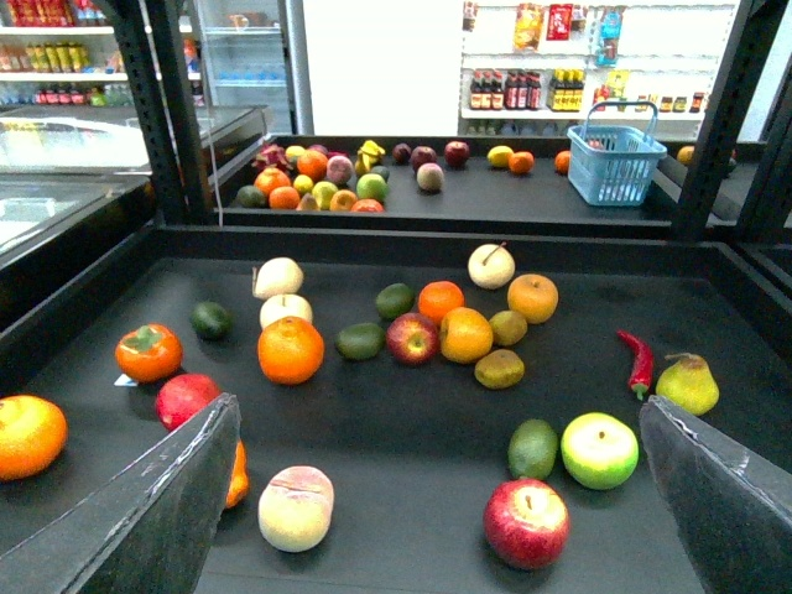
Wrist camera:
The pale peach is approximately 8 cm in width.
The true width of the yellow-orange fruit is 8 cm.
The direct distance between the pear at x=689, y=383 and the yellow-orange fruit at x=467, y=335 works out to 31 cm.
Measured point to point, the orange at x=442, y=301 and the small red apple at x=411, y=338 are 12 cm apart.
